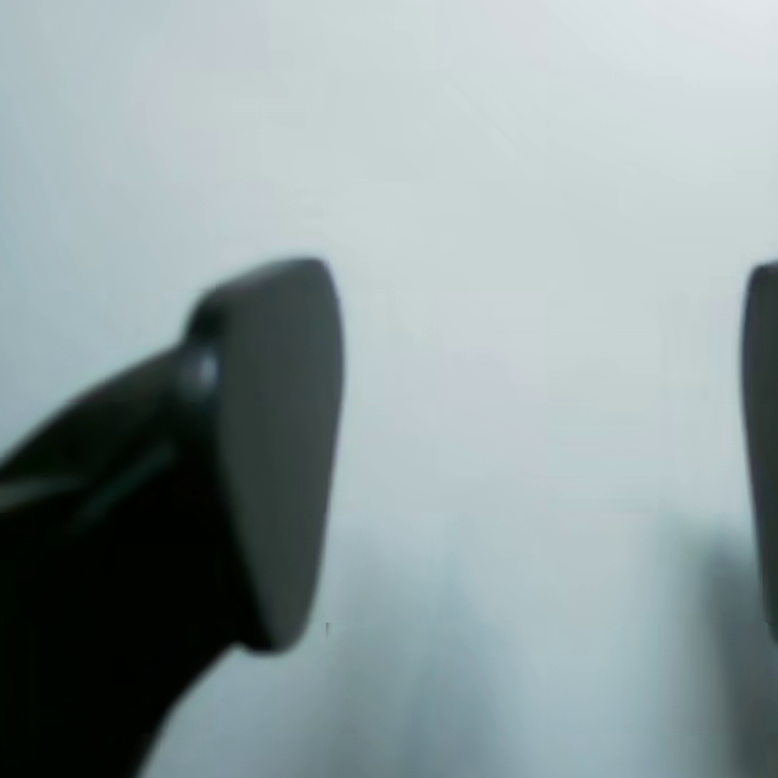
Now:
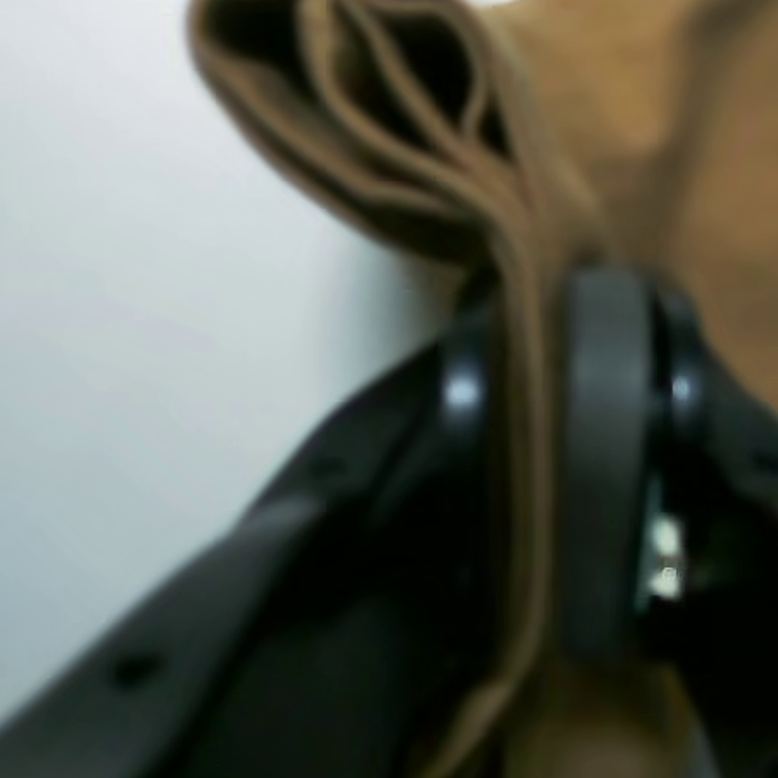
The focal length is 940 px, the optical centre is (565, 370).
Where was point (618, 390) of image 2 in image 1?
moved
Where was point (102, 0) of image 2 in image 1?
out of view
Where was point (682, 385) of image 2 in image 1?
on the gripper
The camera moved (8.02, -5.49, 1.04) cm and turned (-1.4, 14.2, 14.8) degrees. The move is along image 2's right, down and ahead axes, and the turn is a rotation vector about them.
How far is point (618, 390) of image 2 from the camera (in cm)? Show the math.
In image 1: it moved, so can't triangulate
Estimated depth: about 9.6 cm
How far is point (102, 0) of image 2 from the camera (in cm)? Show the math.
In image 1: out of view, so can't triangulate
Estimated depth: about 17.0 cm
